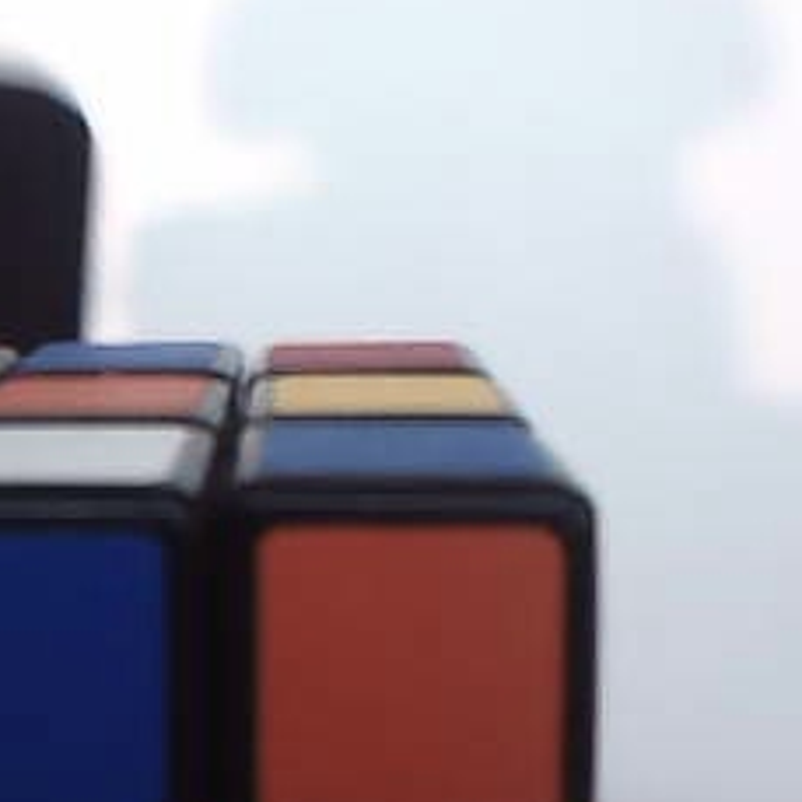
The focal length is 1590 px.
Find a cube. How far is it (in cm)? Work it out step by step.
Pixel: (408, 558)
Opposite edges: (229, 637), (593, 637)
Span in the image = 593 − 229 = 364 px
Physical span ≈ 1.8 cm
Depth = focal length × physical span ÷ span in the image = 1590 × 1.8 ÷ 364 = 7.9 cm
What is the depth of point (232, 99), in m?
0.257
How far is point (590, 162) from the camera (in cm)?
25.2
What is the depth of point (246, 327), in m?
0.255
